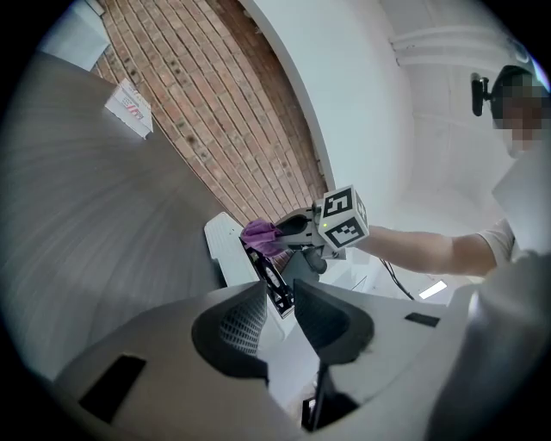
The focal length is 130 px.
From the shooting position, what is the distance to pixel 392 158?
3.366 feet

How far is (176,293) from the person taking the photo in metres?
0.143

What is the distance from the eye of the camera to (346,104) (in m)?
0.576

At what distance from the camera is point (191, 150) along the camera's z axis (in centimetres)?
52.6

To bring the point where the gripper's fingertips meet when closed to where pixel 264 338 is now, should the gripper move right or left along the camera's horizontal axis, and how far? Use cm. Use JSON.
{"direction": "left", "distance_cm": 3.0}

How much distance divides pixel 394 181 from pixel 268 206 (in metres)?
1.587

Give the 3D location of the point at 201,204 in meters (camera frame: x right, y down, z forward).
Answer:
(-0.284, -0.051, 0.441)

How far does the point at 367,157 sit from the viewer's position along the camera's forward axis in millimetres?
845

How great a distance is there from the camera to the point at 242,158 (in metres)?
0.653

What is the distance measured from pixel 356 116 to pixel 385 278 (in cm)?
493.6

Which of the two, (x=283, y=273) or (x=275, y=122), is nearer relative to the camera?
(x=275, y=122)

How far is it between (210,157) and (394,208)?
2.195 m

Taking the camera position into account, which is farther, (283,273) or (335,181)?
(283,273)

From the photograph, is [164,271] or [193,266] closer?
[164,271]

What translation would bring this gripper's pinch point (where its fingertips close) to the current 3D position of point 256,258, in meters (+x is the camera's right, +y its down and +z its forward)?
(-0.063, 0.051, 0.214)

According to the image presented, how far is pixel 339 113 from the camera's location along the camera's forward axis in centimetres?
59.2

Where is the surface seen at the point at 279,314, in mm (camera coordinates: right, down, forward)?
(3, 180, 210)

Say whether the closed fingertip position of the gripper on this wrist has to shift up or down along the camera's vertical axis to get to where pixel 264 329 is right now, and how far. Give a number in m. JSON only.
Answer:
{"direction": "down", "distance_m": 0.140}

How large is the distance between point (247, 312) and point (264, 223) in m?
0.209

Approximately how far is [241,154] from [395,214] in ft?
6.460

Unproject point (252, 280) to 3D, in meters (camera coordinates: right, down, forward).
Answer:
(-0.049, 0.121, 0.237)

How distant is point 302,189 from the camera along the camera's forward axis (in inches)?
35.78

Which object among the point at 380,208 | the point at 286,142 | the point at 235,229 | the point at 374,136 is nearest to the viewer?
the point at 235,229

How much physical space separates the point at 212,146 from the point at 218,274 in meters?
0.596

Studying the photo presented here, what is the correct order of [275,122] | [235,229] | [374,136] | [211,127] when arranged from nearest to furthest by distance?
[235,229]
[211,127]
[275,122]
[374,136]

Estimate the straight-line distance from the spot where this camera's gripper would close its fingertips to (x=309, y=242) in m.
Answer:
0.135

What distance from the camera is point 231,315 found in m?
0.061
